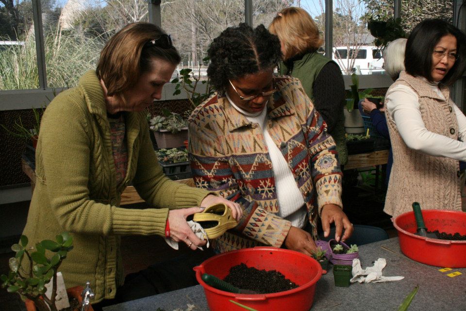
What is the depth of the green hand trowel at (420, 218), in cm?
159.0
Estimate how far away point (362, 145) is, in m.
3.299
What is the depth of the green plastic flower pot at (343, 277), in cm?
139.0
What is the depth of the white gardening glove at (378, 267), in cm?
143.1
